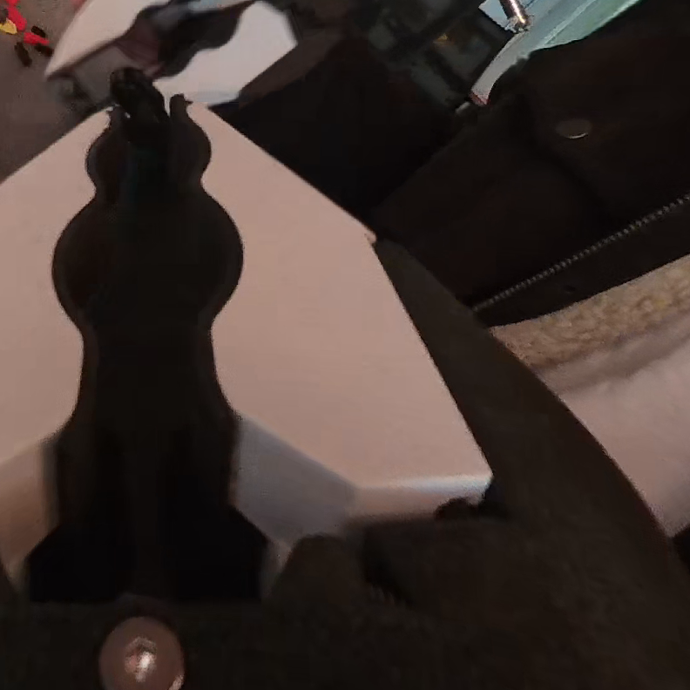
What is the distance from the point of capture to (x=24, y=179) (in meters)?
0.095

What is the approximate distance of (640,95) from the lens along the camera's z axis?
325 millimetres

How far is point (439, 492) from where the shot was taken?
0.075 meters

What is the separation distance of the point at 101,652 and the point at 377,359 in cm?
4.2

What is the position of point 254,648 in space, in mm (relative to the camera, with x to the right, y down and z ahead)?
(-7, 21, 57)

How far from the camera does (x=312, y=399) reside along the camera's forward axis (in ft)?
0.258

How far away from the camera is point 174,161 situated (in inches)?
4.82

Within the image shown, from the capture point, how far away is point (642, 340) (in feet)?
1.012

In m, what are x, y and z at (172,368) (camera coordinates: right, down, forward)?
(-0.061, 0.008, 0.249)

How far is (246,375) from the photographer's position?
0.079m

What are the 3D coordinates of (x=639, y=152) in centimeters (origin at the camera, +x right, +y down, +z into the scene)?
(11.4, -8.2, 31.4)

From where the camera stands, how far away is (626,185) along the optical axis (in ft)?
1.022

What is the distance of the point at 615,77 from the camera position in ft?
1.102
